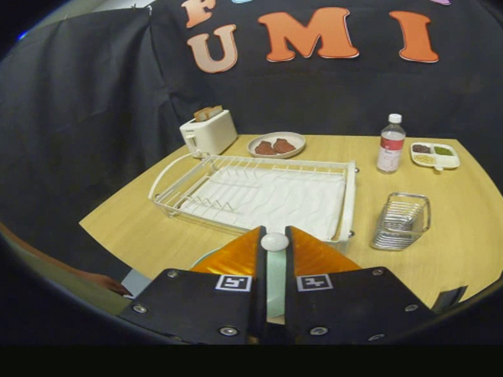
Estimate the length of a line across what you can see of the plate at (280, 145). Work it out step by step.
Physical size ≈ 19.8 cm
Edge pixels: (248, 145), (304, 145)
Size in the image = 304 - 248 = 56 px
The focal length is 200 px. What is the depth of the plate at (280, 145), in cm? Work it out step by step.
Depth = focal length · physical size / size in the image = 200 · 19.8 / 56 = 70.7 cm
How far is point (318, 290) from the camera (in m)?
0.070
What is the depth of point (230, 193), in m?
0.513
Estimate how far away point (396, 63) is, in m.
0.419
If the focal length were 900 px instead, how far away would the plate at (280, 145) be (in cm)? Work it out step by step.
Depth = focal length · physical size / size in the image = 900 · 19.8 / 56 = 318.2 cm
